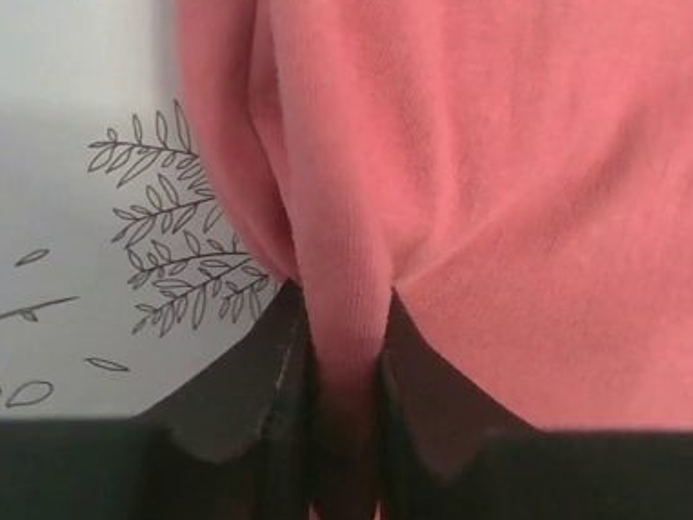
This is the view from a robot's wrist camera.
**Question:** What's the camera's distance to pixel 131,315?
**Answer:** 5.6 in

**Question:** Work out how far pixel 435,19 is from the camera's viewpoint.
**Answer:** 5.3 in

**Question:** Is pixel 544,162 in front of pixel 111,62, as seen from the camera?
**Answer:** no

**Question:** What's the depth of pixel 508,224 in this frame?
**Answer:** 6.1 in

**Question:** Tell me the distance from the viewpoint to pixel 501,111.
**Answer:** 5.8 in

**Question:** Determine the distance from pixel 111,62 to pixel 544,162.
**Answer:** 3.6 in

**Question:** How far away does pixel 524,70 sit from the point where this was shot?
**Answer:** 5.8 in

